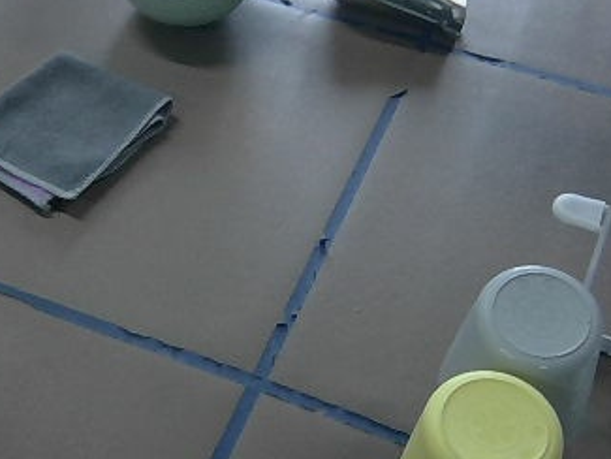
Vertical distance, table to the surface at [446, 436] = 13 cm
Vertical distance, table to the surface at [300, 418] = 0 cm
